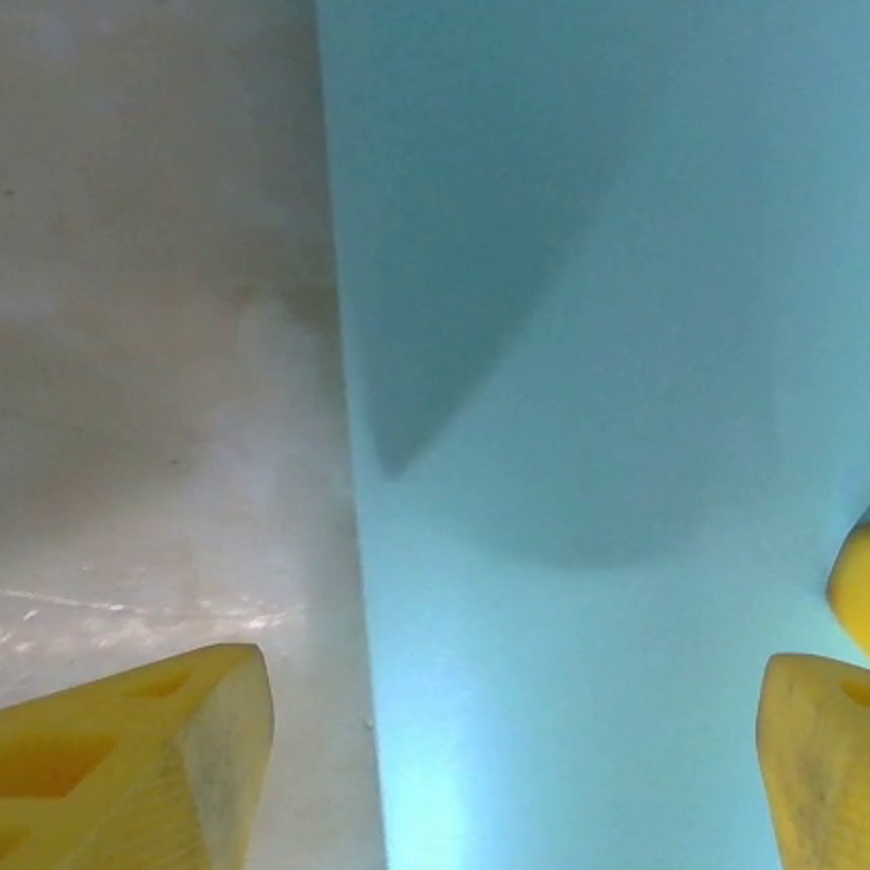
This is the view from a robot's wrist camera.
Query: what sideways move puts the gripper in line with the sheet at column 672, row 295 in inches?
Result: 0.9 inches to the right
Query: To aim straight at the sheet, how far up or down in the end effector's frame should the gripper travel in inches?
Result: 1.1 inches up
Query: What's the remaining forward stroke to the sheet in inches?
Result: About 2.1 inches
